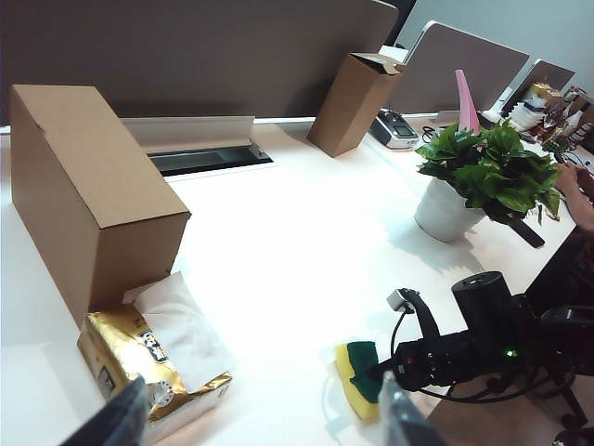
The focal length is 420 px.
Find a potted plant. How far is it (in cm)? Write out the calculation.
Location: (483, 177)
Opposite edges: (470, 130), (492, 219)
Apparent size = √((492 - 470)² + (219 - 130)²) = 92 px
Actual size ≈ 20.2 cm
Depth = focal length × actual size / apparent size = 420 × 20.2 / 92 = 92.2 cm
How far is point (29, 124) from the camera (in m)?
0.447
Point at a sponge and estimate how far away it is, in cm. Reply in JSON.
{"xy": [357, 381], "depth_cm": 56.2}
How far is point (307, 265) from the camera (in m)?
0.733
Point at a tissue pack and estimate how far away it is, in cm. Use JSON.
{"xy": [148, 367], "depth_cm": 41.0}
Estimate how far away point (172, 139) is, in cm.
82.6
